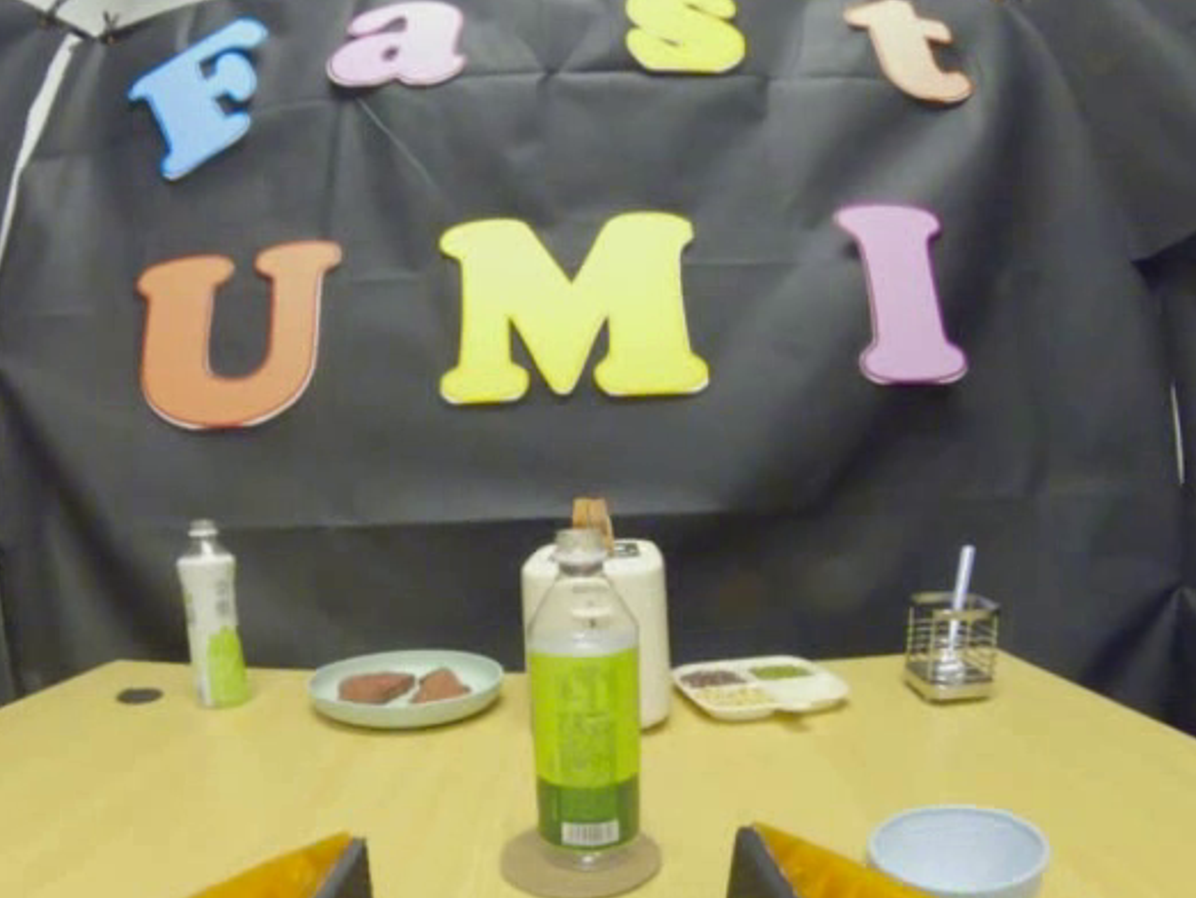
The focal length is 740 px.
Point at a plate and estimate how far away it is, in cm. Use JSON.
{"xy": [408, 663], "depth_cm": 83.0}
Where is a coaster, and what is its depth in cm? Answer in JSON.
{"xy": [551, 880], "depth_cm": 35.4}
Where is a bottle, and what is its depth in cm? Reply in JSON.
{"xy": [583, 633], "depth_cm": 37.7}
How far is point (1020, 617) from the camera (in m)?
0.868
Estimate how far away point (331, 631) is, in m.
0.917
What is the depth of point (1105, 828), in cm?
32.2
